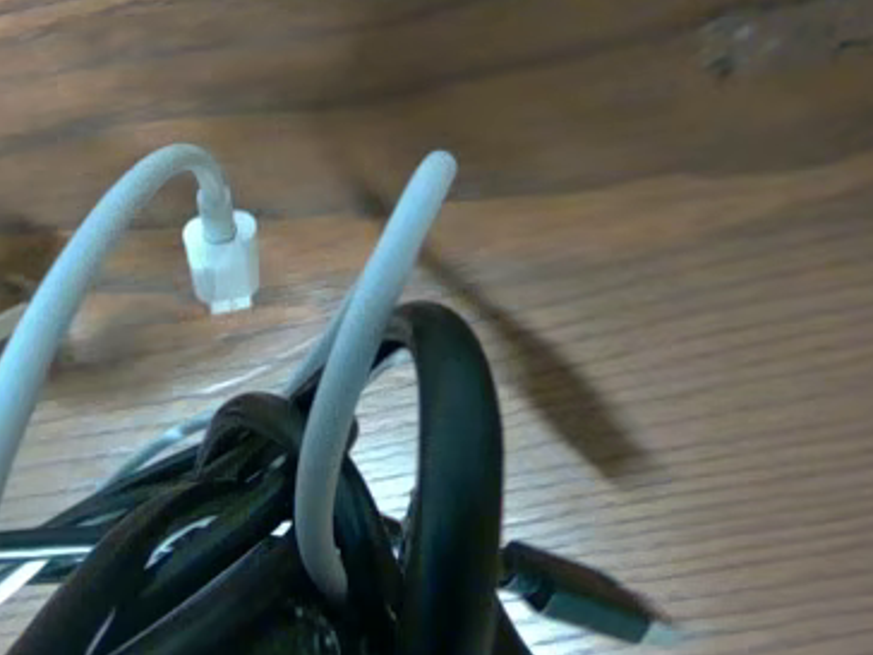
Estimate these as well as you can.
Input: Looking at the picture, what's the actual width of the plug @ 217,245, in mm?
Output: Around 17mm, I'd say.
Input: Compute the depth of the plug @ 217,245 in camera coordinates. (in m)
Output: Somewhere near 0.184m.
